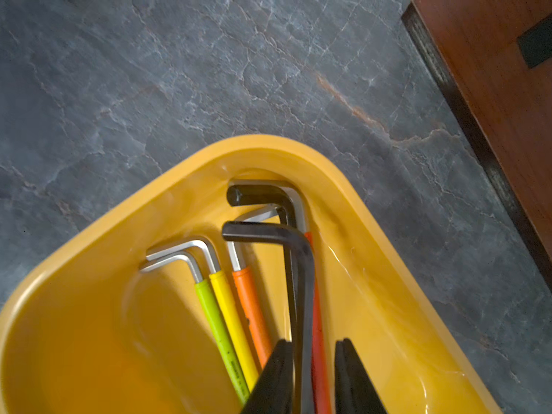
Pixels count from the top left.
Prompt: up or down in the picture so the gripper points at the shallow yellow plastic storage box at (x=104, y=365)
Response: Down.

